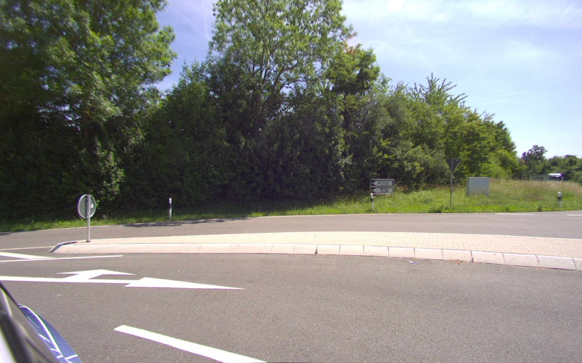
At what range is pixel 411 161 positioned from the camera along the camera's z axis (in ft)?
70.9

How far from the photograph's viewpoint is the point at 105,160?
53.8ft

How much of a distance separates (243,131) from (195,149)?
11.5 ft

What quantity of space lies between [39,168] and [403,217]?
1802 cm

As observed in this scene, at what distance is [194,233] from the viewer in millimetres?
10429

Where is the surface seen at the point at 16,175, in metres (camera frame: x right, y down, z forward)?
(-13.23, -0.21, 14.80)

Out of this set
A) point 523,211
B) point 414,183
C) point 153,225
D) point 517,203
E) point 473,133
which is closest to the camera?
point 153,225

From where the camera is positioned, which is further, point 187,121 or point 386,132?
point 386,132

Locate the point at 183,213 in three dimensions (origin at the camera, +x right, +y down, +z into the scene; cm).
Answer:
(-579, 177, 1695)

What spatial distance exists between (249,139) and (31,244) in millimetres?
11720

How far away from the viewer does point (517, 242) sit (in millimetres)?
6532

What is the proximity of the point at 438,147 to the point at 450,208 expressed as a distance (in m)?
9.22

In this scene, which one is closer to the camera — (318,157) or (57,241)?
(57,241)

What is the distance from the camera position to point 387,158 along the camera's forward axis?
2053 centimetres

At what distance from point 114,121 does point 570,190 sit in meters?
31.6

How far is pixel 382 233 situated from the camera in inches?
334

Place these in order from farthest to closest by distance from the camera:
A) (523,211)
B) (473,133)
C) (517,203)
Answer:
1. (473,133)
2. (517,203)
3. (523,211)

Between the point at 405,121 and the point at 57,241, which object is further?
the point at 405,121

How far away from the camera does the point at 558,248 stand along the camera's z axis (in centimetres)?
588

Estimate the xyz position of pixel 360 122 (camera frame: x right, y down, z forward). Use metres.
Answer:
(5.29, -4.04, 21.74)

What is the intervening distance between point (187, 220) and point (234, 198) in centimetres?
458

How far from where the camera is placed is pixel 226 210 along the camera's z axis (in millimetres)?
17476

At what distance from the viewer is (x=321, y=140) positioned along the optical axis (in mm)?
18242
